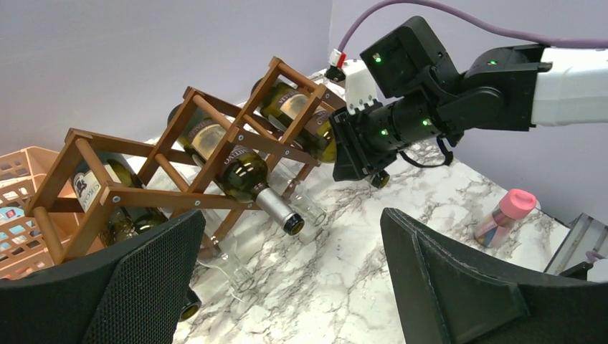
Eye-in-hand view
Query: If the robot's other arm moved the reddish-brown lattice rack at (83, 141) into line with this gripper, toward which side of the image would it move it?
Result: right
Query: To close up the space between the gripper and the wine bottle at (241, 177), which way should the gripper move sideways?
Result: left
